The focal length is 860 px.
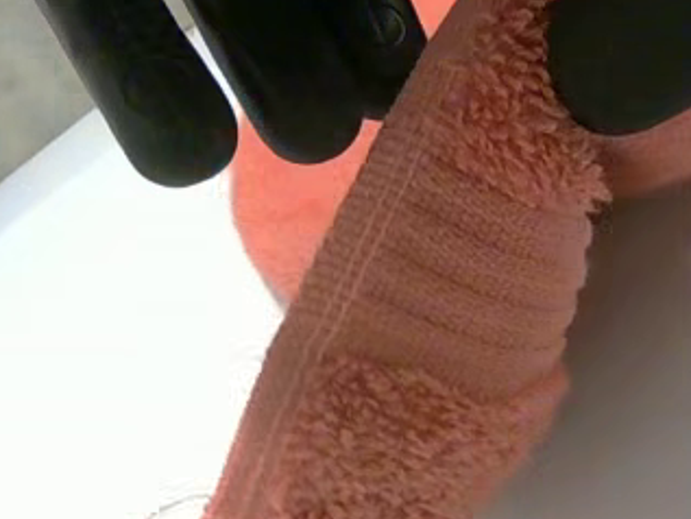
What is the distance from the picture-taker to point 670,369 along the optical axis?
18.5cm

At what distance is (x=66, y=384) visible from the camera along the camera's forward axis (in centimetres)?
35.8

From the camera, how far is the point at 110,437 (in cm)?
30.5

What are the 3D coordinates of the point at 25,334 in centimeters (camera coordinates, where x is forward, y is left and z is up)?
(43.0, 15.4, -3.5)

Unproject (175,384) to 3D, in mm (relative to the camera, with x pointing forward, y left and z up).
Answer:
(303, 58, -42)

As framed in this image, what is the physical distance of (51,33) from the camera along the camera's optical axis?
0.691 meters

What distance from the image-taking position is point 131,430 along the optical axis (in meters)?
0.299

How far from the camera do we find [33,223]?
564mm

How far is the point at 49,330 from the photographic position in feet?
1.356

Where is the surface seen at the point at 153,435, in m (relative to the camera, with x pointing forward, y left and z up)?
(0.290, 0.062, -0.056)

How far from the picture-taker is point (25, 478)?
0.323 m

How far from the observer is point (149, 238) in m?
0.417

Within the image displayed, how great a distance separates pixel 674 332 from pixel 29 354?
0.308m
